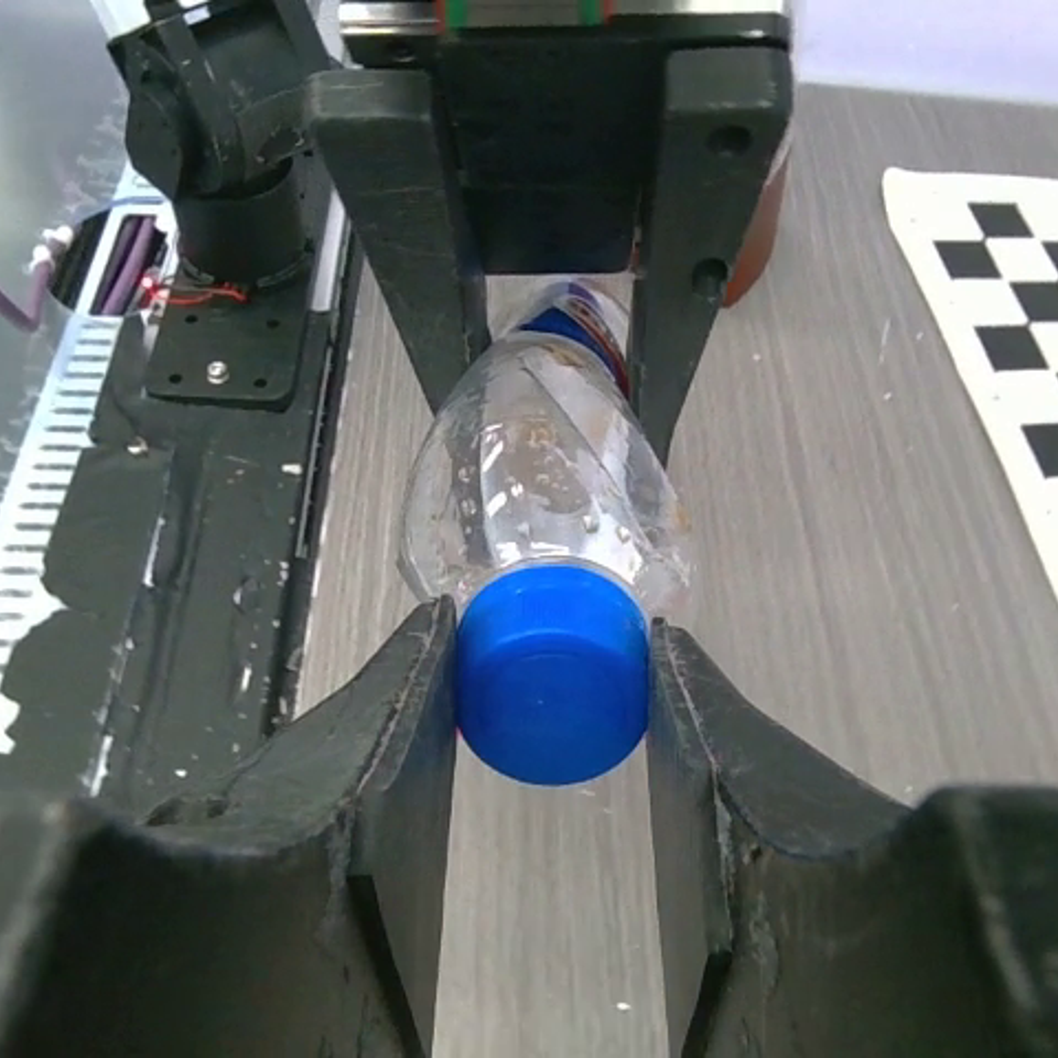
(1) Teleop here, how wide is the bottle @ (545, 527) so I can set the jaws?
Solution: 2.1 inches
